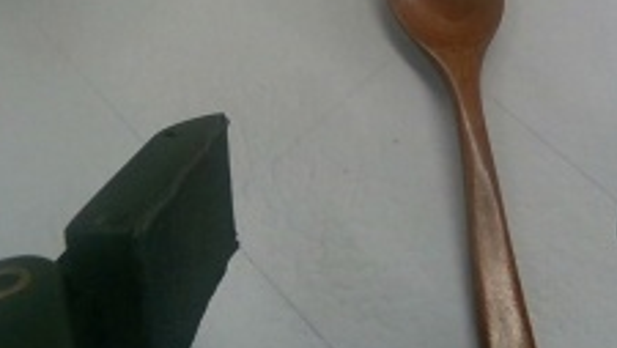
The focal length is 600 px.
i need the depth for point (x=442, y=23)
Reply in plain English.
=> The camera sees point (x=442, y=23) at a depth of 19.3 centimeters.
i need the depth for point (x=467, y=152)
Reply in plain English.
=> The camera sees point (x=467, y=152) at a depth of 18.3 centimeters.
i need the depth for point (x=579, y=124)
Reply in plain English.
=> The camera sees point (x=579, y=124) at a depth of 19.0 centimeters.
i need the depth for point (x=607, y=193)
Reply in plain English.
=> The camera sees point (x=607, y=193) at a depth of 18.1 centimeters.
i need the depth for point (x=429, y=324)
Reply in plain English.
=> The camera sees point (x=429, y=324) at a depth of 17.2 centimeters.
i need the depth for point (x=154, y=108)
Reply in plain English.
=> The camera sees point (x=154, y=108) at a depth of 20.2 centimeters.
